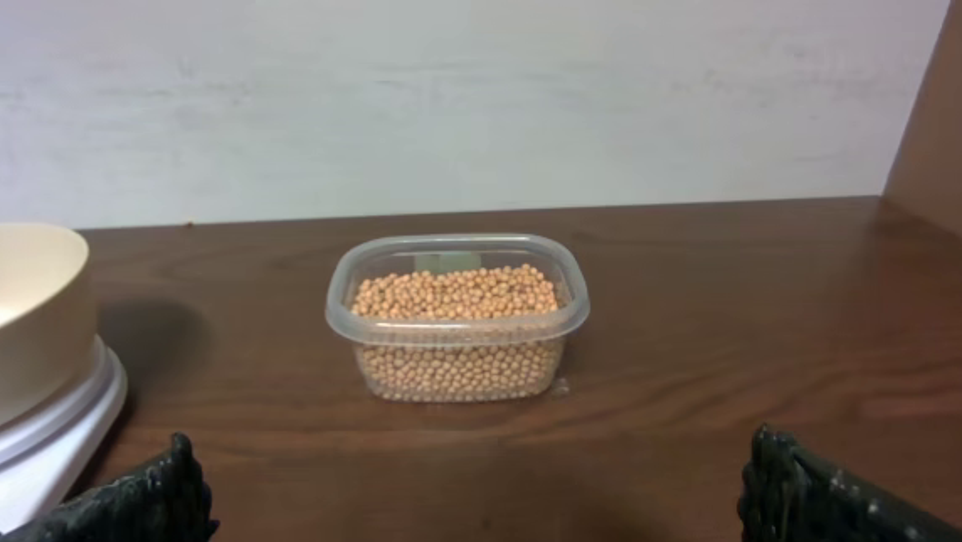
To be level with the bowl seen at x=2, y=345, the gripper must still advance 148 mm.
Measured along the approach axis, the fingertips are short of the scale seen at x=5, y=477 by 140 mm.
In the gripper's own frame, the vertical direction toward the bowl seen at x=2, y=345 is down.
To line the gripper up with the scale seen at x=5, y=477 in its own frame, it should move 236 mm left and 126 mm down.
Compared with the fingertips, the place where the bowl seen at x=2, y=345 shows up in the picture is higher.
